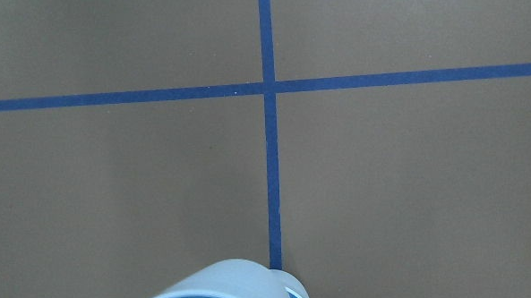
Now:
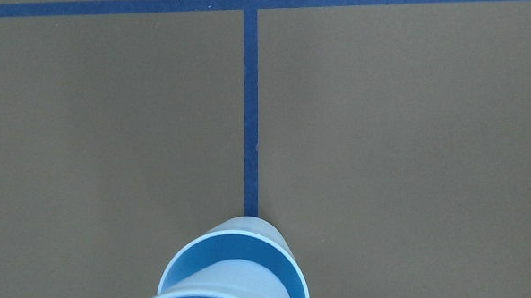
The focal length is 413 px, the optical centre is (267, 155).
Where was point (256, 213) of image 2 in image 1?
[280, 267]
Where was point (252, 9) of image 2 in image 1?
[271, 93]
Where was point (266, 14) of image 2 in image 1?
[283, 97]
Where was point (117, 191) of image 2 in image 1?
[161, 251]
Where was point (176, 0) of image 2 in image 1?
[208, 88]
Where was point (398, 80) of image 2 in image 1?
[398, 149]
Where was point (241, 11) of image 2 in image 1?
[262, 95]
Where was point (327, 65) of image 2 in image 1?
[337, 139]
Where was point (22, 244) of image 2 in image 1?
out of view
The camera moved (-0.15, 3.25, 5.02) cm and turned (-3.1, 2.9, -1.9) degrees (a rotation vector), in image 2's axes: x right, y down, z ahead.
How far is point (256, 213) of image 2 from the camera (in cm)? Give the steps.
Same point in image 1: (280, 267)
Lens distortion: small
Without the rotation = (280, 267) rotated by (3.1, -2.9, 1.9) degrees = (256, 243)
Parallax in y = 243 − 213 = 30 px
Pixels from centre = 243 − 155 = 88 px
Depth = (focal length × move down − pixels from centre × move ahead) / parallax = (413 × 3.25 − 88 × 5.02) / 30 = (1342.25 − 441.76) / 30 = 900.49 / 30 = 30.0 cm
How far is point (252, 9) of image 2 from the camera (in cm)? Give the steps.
Same point in image 1: (271, 93)
Lens distortion: small
Without the rotation = (271, 93) rotated by (3.1, -2.9, 1.9) degrees = (252, 70)
Parallax in y = 70 − 9 = 61 px
Pixels from centre = 70 − 155 = -85 px
Depth = (focal length × move down − pixels from centre × move ahead) / parallax = (413 × 3.25 − (-85) × 5.02) / 61 = (1342.25 − (-426.7)) / 61 = 1768.95 / 61 = 29.0 cm
